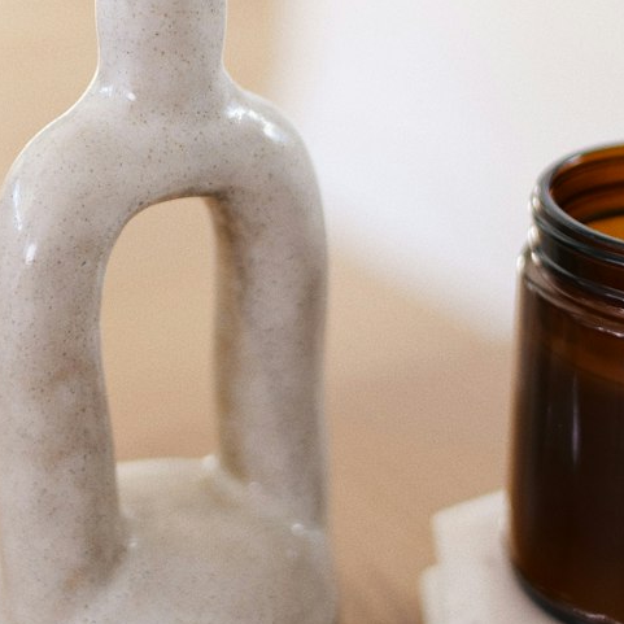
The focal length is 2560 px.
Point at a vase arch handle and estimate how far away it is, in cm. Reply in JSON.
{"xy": [69, 360], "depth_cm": 53.0}
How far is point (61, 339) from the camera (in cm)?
52.8
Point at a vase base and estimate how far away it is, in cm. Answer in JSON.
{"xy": [175, 620], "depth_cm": 54.5}
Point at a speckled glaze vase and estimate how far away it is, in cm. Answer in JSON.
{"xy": [162, 537], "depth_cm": 55.7}
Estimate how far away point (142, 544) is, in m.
0.555
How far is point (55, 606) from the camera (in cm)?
54.9
